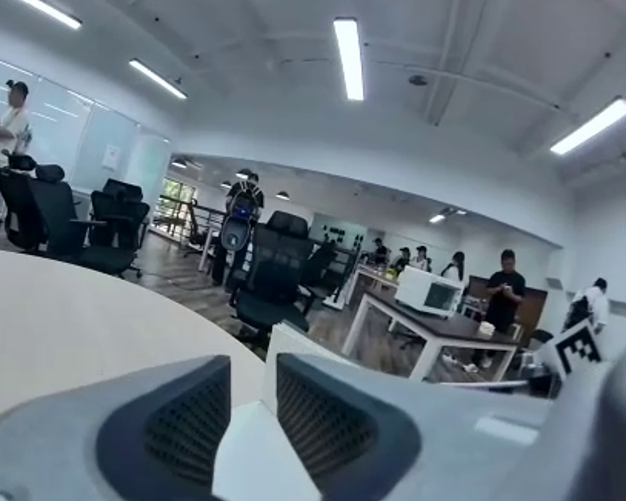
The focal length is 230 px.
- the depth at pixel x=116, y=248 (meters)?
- 1.513 m.
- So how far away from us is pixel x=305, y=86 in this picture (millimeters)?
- 3810 mm.
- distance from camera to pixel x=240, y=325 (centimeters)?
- 209.9 cm.
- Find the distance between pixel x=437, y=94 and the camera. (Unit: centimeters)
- 293.8 cm.
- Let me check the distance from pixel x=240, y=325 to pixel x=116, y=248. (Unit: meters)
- 1.354 m.
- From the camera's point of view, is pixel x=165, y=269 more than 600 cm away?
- No.
